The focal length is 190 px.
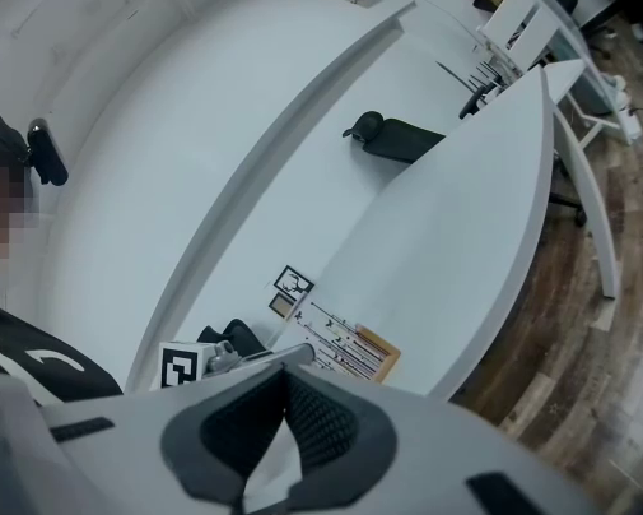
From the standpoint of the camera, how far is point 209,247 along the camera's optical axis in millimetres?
1054

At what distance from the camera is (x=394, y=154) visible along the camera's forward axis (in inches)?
33.49

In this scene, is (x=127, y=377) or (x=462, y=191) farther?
(x=127, y=377)

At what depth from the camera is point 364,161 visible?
1.113m

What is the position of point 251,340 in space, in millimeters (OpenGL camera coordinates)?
(-368, -446, -925)

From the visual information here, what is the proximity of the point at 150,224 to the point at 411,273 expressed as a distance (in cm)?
129.9

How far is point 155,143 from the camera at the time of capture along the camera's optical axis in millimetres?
855

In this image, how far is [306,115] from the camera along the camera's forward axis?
3.498ft

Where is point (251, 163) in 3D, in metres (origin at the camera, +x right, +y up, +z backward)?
(-0.386, 0.543, -1.005)

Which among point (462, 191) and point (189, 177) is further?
point (189, 177)

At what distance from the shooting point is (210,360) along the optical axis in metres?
0.185

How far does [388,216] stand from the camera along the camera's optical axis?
27.25 inches

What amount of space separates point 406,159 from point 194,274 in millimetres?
1339

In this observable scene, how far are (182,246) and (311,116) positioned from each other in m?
1.092

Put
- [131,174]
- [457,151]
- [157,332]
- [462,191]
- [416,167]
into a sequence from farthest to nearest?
[157,332] > [131,174] > [416,167] > [457,151] > [462,191]

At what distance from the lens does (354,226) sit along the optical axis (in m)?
1.118

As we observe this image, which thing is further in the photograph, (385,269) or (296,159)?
(296,159)

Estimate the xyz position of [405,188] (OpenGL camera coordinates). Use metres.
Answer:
(0.321, 0.264, -0.703)

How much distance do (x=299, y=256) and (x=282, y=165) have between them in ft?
1.821

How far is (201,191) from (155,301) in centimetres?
71.3

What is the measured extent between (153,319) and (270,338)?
78.1 cm

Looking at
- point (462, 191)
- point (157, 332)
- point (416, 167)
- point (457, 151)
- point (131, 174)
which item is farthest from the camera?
point (157, 332)

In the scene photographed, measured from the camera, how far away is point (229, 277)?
106.7 centimetres
